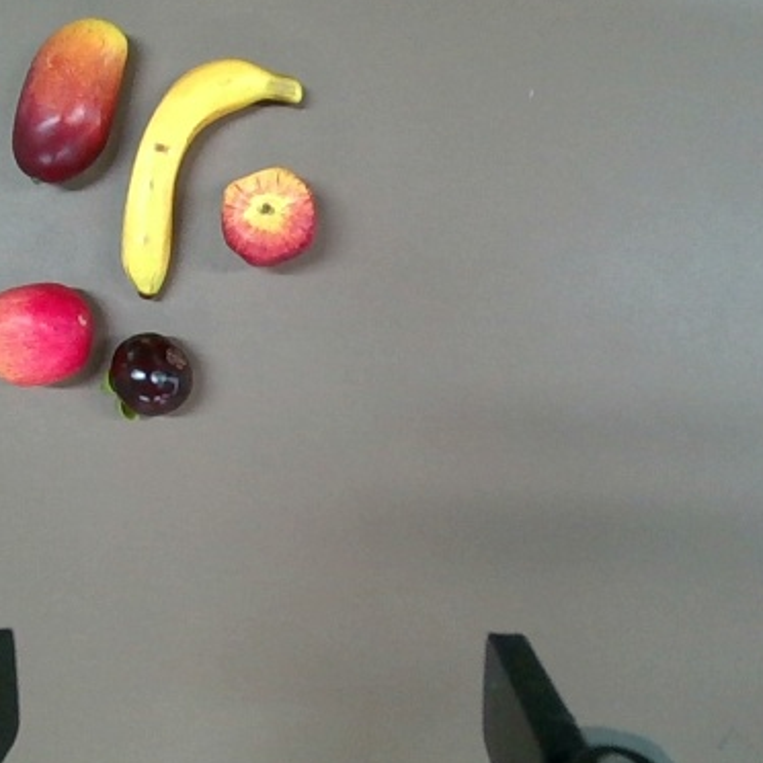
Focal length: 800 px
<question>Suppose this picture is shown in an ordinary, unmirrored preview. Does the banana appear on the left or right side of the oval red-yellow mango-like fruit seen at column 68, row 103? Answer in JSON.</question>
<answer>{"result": "right"}</answer>
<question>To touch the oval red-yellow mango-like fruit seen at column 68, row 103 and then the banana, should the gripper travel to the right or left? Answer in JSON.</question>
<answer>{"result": "right"}</answer>
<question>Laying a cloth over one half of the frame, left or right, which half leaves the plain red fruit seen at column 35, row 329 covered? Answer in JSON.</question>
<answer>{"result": "left"}</answer>
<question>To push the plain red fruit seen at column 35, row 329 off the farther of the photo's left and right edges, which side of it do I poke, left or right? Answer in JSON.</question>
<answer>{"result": "left"}</answer>
